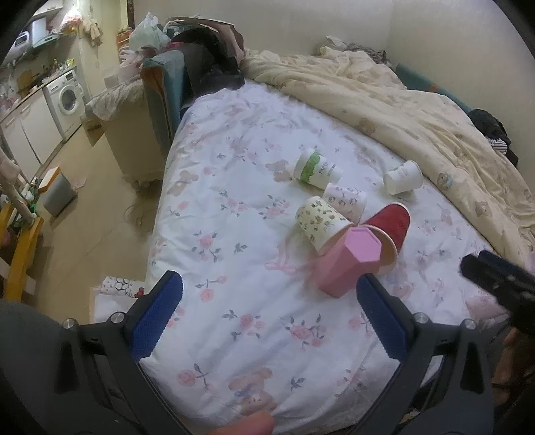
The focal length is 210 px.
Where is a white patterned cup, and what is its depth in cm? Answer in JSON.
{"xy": [348, 201], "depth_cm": 31.2}
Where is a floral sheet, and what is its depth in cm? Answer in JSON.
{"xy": [251, 339], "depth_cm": 21.4}
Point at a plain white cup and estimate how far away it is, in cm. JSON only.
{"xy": [407, 177], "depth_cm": 37.7}
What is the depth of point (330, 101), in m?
0.588
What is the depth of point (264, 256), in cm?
29.7
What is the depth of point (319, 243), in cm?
27.7
